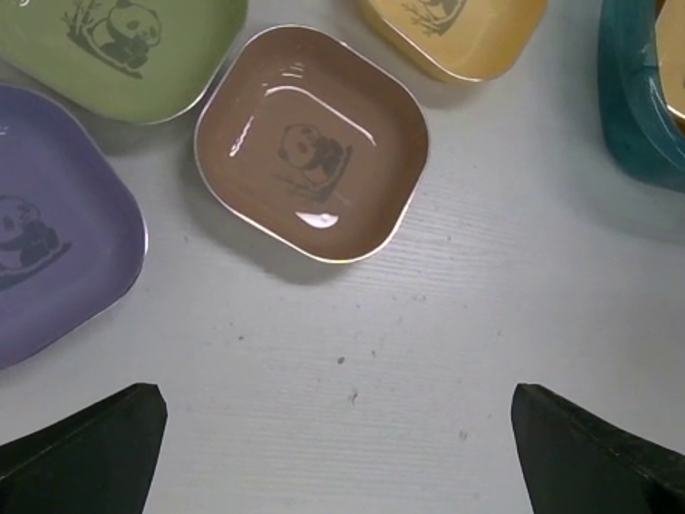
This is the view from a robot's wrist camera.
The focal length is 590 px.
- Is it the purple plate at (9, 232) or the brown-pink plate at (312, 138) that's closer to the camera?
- the purple plate
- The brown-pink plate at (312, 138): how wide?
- 14cm
